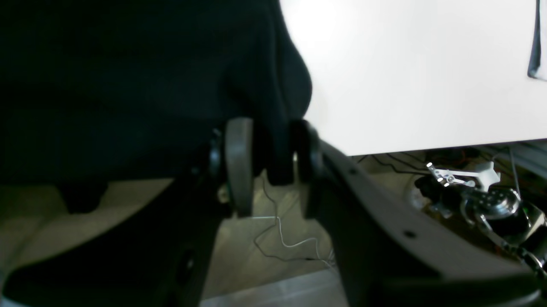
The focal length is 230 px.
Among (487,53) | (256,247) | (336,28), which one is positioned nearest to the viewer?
(336,28)

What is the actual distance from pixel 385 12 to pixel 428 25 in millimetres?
39

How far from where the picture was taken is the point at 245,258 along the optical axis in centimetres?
114.9

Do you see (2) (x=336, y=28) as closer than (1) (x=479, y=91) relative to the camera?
Yes

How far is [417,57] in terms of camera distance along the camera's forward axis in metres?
0.163

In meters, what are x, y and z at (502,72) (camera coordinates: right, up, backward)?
(0.197, 0.071, -0.200)

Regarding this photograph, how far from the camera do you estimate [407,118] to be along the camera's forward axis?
0.183m

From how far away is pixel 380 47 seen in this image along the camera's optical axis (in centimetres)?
15.0

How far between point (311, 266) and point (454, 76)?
136.0 cm

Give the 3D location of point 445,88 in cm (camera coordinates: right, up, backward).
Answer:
(13.5, 5.2, -18.4)

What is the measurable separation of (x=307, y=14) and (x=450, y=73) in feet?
0.426

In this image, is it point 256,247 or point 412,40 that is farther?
point 256,247

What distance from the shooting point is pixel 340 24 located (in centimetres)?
13.6

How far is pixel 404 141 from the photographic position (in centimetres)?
19.1

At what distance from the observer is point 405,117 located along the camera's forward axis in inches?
7.15

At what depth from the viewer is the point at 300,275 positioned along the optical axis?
1.340 m

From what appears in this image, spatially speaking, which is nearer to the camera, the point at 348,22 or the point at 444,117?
the point at 348,22

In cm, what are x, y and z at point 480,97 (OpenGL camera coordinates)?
(18.0, 4.9, -20.2)

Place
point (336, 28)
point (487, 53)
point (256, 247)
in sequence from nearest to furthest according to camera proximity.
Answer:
1. point (336, 28)
2. point (487, 53)
3. point (256, 247)

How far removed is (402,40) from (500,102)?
0.462ft

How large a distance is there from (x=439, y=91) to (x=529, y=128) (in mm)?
164

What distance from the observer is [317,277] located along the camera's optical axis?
4.471 feet
